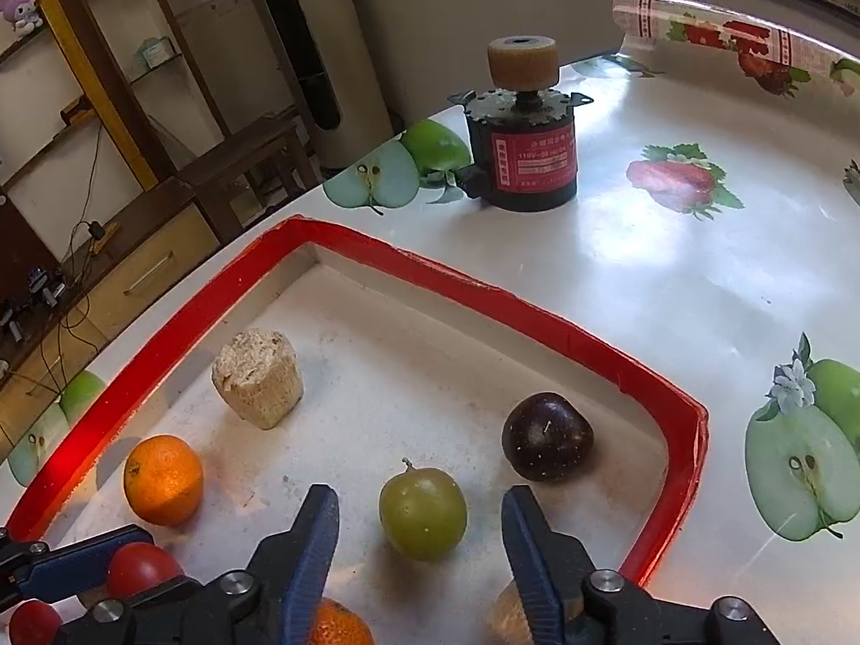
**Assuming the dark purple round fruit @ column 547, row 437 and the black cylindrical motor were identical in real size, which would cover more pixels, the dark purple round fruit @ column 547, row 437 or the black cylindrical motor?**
the dark purple round fruit

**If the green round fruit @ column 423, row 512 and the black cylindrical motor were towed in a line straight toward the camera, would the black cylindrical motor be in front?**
no

